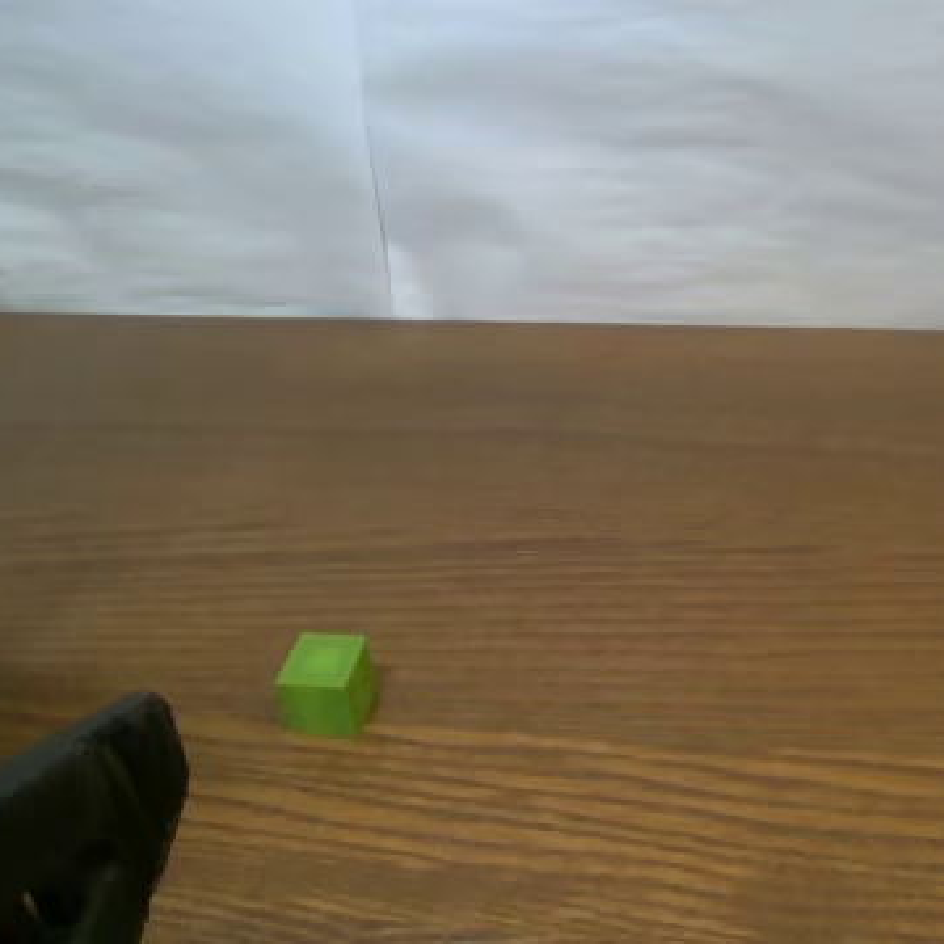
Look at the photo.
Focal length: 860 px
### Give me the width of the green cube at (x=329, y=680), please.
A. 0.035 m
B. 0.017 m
A. 0.035 m

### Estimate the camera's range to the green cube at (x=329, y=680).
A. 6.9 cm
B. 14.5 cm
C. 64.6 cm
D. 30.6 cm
D. 30.6 cm

